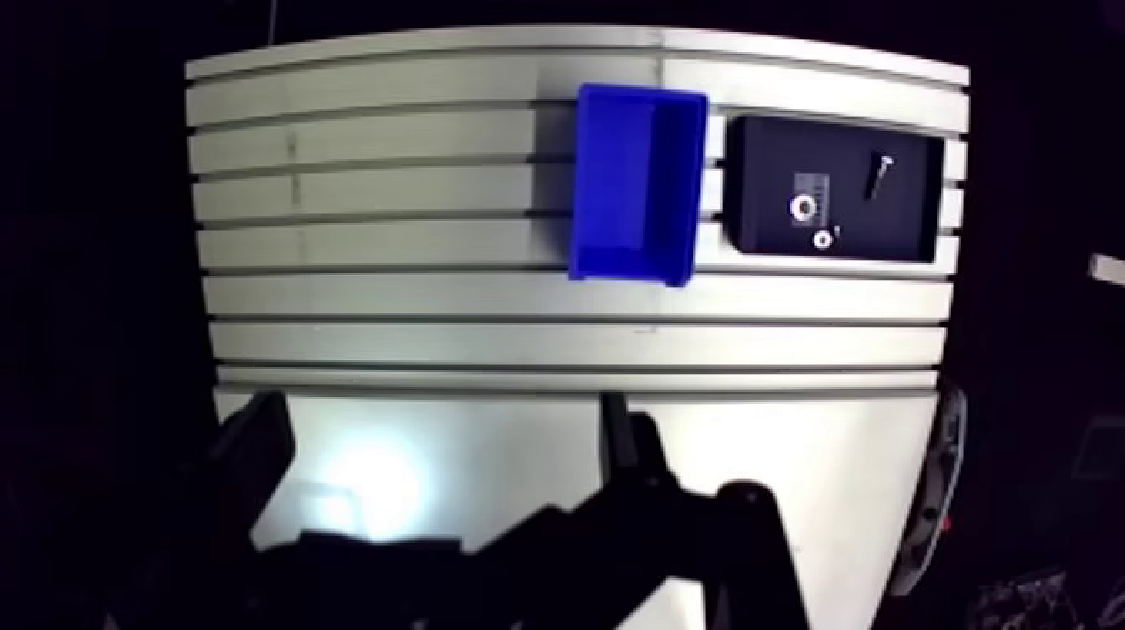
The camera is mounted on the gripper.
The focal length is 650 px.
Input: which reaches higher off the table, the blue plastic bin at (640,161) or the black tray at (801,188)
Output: The blue plastic bin is taller.
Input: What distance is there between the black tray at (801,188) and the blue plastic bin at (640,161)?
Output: Best guess: 15 cm.
